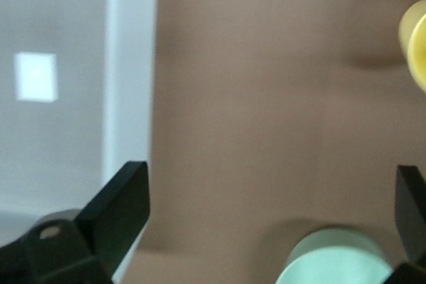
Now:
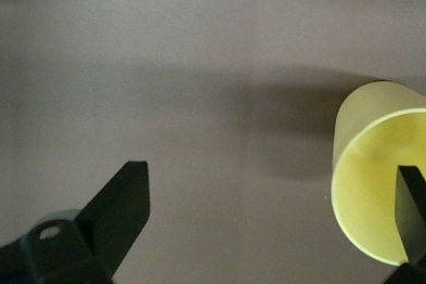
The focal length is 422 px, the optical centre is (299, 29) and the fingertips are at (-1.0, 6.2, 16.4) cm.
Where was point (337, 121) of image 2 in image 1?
[399, 33]
